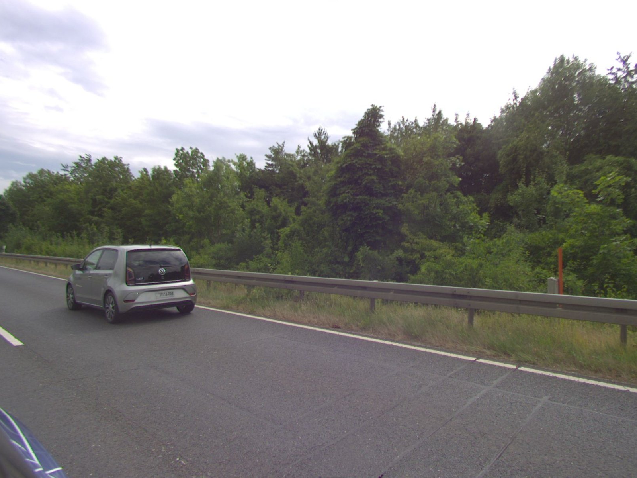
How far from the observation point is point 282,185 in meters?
32.1

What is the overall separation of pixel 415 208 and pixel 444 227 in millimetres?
1328

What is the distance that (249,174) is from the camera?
34162mm

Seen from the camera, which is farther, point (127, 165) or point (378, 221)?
point (127, 165)

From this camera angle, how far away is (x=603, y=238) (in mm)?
9934

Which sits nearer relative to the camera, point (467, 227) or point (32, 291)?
point (467, 227)

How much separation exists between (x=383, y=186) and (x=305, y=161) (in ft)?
68.8

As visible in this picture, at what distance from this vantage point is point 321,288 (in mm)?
8032

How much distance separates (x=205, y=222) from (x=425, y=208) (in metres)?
10.3

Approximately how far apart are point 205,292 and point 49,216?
158 ft

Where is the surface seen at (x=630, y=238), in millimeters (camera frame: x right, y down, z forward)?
(8720, -24, 10717)

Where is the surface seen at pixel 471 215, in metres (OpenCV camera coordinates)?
(4.61, -0.68, 11.77)

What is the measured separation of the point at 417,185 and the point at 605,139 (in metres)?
17.8

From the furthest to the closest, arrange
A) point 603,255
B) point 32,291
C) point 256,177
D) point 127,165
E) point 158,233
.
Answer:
point 127,165 > point 158,233 > point 256,177 > point 32,291 > point 603,255

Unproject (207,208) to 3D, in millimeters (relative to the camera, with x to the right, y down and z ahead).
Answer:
(-4936, -1303, 17984)

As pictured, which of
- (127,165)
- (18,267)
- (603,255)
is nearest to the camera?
(603,255)

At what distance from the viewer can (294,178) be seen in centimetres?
2944

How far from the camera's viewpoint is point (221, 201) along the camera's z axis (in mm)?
18030

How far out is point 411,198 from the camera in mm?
11532

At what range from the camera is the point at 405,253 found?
1170 cm

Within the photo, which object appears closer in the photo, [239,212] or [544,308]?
[544,308]

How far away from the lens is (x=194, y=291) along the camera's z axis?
22.1 ft

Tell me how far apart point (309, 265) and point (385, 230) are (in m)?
2.56
